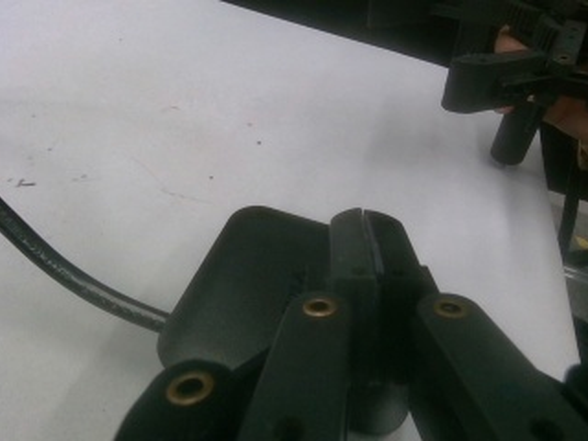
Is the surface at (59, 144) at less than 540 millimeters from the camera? Yes
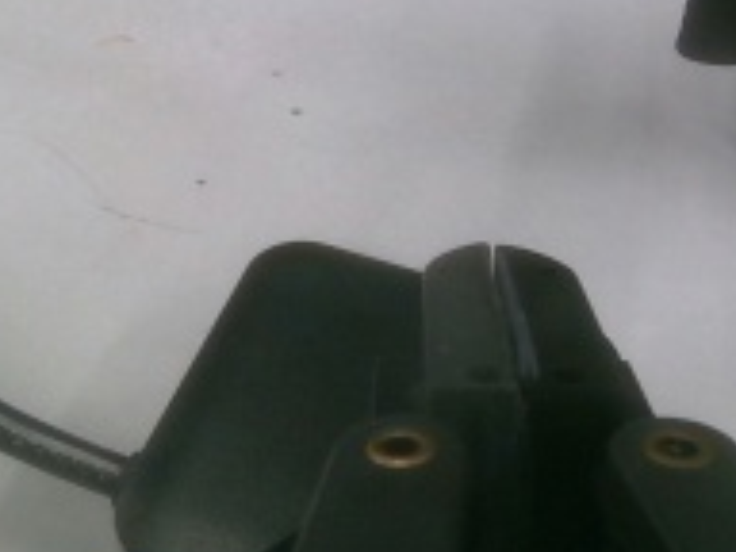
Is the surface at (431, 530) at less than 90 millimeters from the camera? Yes
